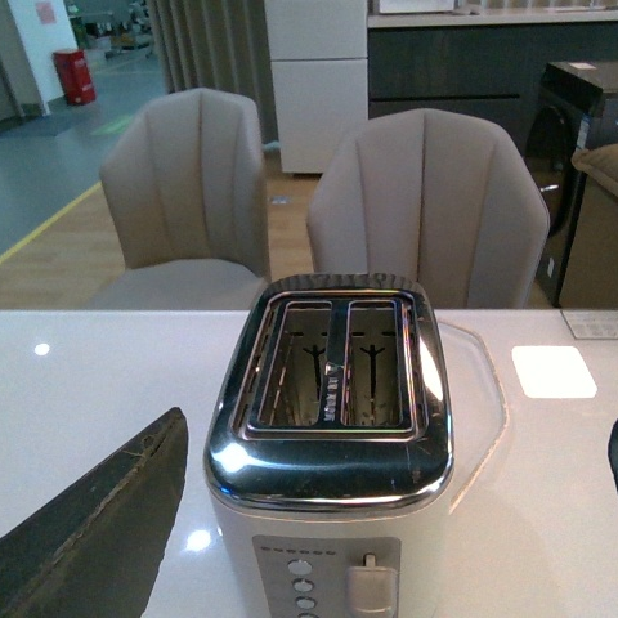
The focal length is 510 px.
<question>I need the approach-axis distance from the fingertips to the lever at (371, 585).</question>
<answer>Approximately 10.3 centimeters.</answer>
